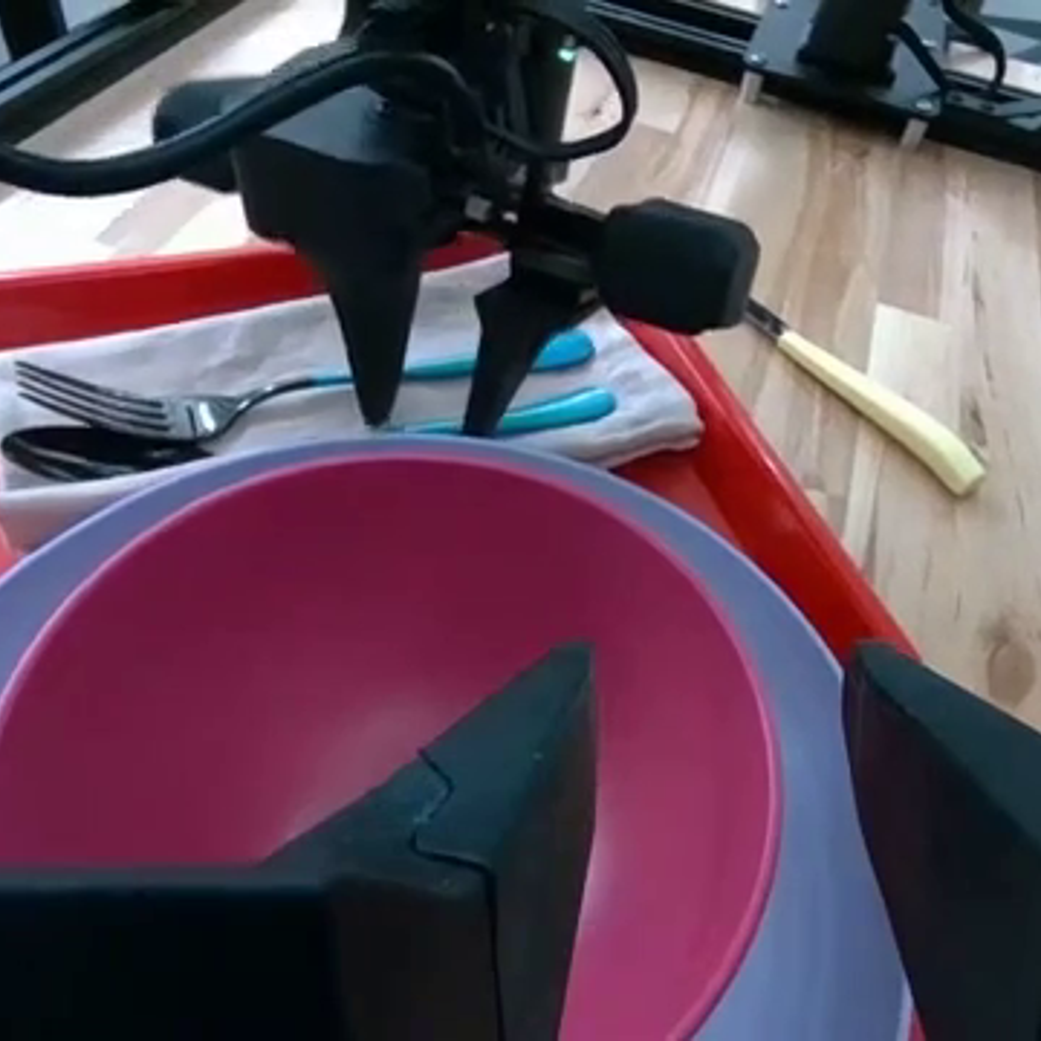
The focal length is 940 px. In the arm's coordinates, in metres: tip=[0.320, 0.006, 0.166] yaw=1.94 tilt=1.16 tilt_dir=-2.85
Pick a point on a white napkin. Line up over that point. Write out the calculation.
White napkin: pixel (628, 412)
Spot straight below the gripper: below the picture
Offset right in the picture ~ 0.005 m
Offset up in the picture ~ 0.230 m
Picture right, in the arm's axes = (cos(yaw), sin(yaw)) = (cos(1.94), sin(1.94)) = (-0.361, 0.933)
Picture up, in the arm's axes = (-sin(yaw), cos(yaw)) = (-0.933, -0.361)
Move = offset right * picture right + offset up * picture up = 0.005 * (-0.361, 0.933) + 0.230 * (-0.933, -0.361) = (-0.216, -0.078) m
Target = tip + move = (0.320, 0.006) + (-0.216, -0.078) = (0.104, -0.072) m
Distance to move = sqrt((-0.216)**2 + (-0.078)**2) = 0.230 m
Lined up already (within 0.02 m)? 0.230 >= 0.02, so no
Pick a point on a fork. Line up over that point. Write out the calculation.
Fork: pixel (203, 417)
Spot straight below the gripper: below the picture
Offset right in the picture ~ -0.146 m
Offset up in the picture ~ 0.202 m
Picture right, in the arm's axes = (cos(yaw), sin(yaw)) = (cos(1.94), sin(1.94)) = (-0.361, 0.933)
Picture up, in the arm's axes = (-sin(yaw), cos(yaw)) = (-0.933, -0.361)
Move = offset right * picture right + offset up * picture up = -0.146 * (-0.361, 0.933) + 0.202 * (-0.933, -0.361) = (-0.136, -0.209) m
Target = tip + move = (0.320, 0.006) + (-0.136, -0.209) = (0.184, -0.203) m
Distance to move = sqrt((-0.136)**2 + (-0.209)**2) = 0.249 m
Lined up already (within 0.02 m)? 0.249 >= 0.02, so no
